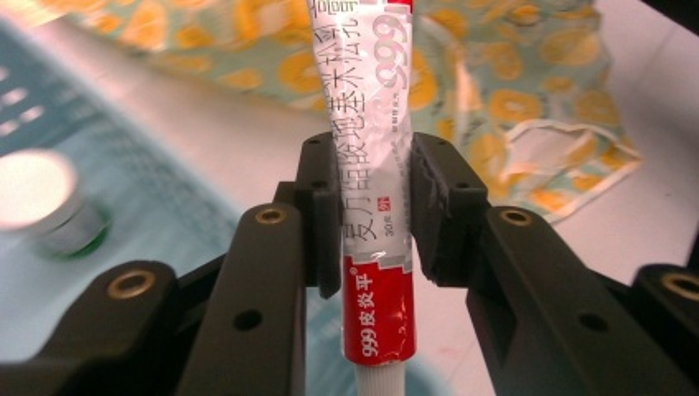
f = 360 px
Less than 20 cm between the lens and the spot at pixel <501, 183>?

no

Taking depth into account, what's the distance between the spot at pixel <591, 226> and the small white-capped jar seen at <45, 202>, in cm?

about 37 cm

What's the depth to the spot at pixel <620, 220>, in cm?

about 30 cm

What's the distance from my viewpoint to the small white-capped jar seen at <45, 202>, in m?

about 0.17 m

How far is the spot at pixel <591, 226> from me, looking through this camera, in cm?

about 29 cm

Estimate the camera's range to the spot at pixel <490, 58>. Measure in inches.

about 14 in

